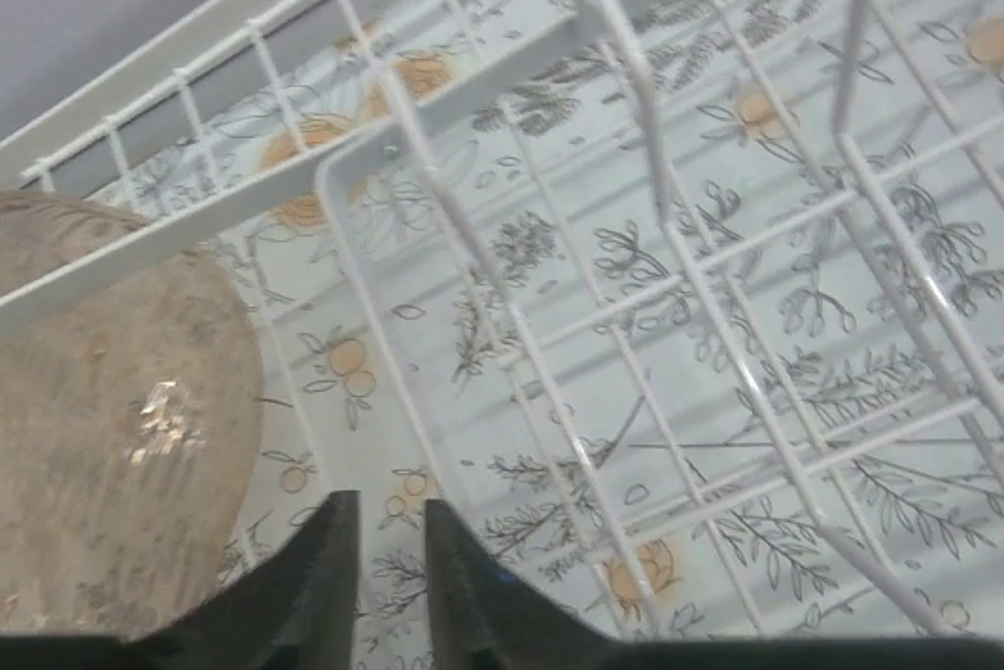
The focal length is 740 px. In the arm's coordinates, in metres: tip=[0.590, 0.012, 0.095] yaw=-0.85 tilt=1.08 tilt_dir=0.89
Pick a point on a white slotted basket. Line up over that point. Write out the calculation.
White slotted basket: at (624, 260)
Where the gripper would land: (463, 526)
Gap right in the image ≈ 0.048 m
Gap up in the image ≈ 0.075 m
Image right, in the arm's axes = (cos(yaw), sin(yaw)) = (cos(-0.85), sin(-0.85)) = (0.660, -0.751)
Image up, in the arm's axes = (-sin(yaw), cos(yaw)) = (0.751, 0.660)
Move = gap right × image right + gap up × image up = 0.048 × (0.660, -0.751) + 0.075 × (0.751, 0.660) = (0.088, 0.013) m
Goal = tip + move = (0.590, 0.012) + (0.088, 0.013) = (0.678, 0.025) m
Length of the move = √(0.088² + 0.013²) = 0.089 m
Lined up before the move (within 0.02 m)? 0.089 ≥ 0.02, so no
